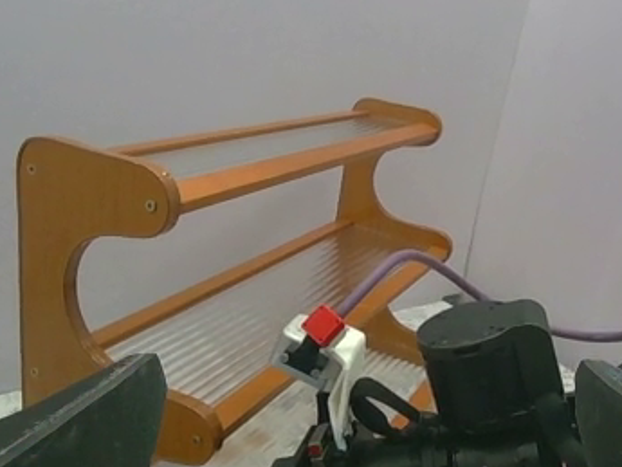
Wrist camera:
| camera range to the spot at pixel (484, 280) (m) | 1.095 |
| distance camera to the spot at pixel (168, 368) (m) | 0.496 |
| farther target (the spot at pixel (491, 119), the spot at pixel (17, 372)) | spot at pixel (491, 119) |
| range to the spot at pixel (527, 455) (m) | 0.363 |
